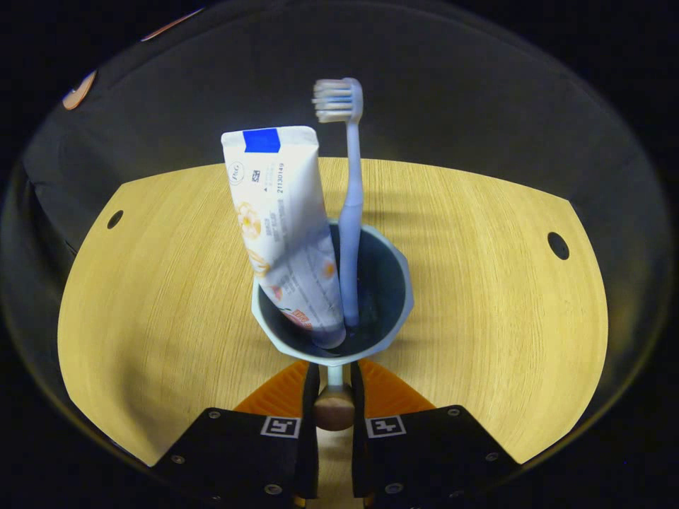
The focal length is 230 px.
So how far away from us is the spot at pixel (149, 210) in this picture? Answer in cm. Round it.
It's roughly 29 cm from the lens.
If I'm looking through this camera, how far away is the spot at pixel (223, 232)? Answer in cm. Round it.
Depth: 26 cm.
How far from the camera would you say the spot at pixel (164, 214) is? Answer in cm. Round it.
28 cm.
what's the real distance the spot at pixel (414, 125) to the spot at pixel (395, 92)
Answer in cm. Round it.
Estimated: 6 cm.
